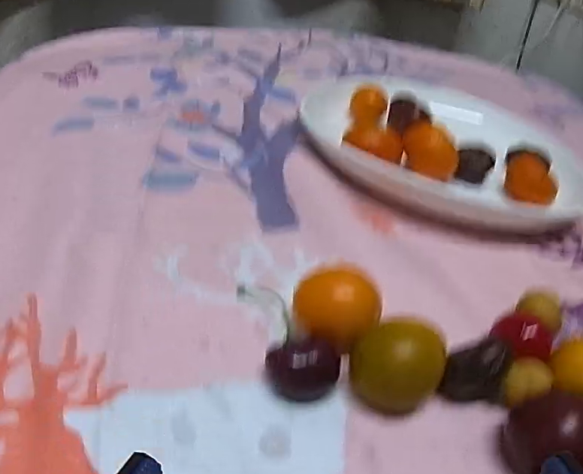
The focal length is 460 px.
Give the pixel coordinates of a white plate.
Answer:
[570, 196]

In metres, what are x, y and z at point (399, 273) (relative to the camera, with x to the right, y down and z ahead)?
(0.059, 0.020, 0.248)

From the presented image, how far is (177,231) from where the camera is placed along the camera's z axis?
0.26 m

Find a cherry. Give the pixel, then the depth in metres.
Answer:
(303, 369), 0.172 metres

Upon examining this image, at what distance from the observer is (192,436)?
0.16 m

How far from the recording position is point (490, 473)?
0.15m

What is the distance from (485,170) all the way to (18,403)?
0.33 m

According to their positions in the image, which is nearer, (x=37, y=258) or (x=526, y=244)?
(x=37, y=258)

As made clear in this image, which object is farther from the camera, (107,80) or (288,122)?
(107,80)

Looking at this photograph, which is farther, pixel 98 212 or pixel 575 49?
pixel 575 49

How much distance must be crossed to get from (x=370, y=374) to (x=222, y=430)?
0.200 feet

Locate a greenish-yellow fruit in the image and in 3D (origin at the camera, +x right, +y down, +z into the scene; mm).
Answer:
[397, 361], at (40, 47, 167)

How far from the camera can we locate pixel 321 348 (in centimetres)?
17.8

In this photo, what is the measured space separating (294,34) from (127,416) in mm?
615

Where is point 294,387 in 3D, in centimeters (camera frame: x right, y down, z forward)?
(0.0, 5.7, 17.1)

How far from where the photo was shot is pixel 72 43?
1.860ft

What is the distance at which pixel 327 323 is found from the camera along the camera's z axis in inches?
7.33

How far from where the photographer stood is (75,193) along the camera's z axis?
28.0 centimetres

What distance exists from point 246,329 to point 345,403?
5.7 cm

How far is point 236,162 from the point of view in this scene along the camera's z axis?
0.34 metres
